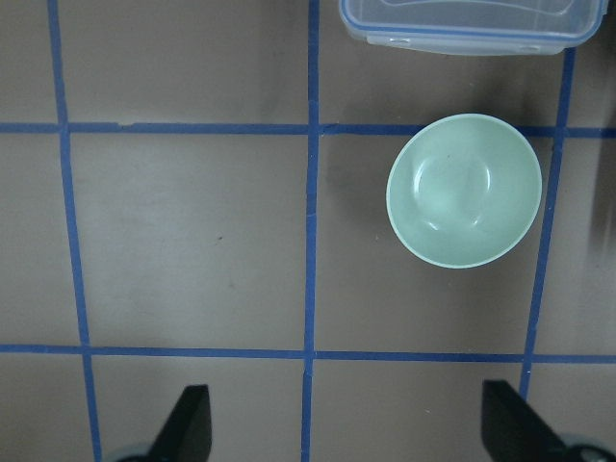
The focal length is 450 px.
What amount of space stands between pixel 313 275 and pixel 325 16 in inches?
9.87

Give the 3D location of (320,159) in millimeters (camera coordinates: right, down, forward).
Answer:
(10, -71, 441)

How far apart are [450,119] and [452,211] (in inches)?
4.08

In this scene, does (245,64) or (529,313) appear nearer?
(245,64)

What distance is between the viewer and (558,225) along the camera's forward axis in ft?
1.48

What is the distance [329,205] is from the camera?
17.74 inches

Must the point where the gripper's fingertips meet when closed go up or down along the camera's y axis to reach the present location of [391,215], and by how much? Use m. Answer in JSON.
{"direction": "up", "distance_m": 0.072}

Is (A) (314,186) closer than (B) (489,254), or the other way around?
(B) (489,254)

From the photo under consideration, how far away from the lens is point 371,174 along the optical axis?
1.453 feet

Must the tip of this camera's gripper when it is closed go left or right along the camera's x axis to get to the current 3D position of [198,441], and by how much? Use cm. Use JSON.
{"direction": "left", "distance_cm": 4.4}

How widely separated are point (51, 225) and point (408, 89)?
0.38 metres

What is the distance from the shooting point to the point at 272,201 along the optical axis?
1.480 ft

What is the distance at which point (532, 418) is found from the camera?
118 mm

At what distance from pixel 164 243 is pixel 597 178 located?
43.9cm

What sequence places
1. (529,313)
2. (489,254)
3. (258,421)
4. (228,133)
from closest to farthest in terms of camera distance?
(489,254) < (228,133) < (529,313) < (258,421)

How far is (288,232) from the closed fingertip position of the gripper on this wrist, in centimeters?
30.5

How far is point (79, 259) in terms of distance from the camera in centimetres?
46.9

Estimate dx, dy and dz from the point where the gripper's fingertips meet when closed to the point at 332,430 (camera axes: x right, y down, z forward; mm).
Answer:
(14, 169, 349)

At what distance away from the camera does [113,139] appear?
17.33 inches

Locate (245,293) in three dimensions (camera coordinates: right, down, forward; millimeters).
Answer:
(-68, 66, 474)

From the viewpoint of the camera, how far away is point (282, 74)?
0.42m

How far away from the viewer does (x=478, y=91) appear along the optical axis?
42.3 centimetres

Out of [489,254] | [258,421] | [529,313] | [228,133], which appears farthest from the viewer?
[258,421]

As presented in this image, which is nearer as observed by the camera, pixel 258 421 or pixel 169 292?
pixel 169 292

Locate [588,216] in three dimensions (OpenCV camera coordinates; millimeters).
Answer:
(279, -15, 447)

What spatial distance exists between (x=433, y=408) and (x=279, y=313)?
204 mm

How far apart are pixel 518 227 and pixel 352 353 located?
0.21 meters
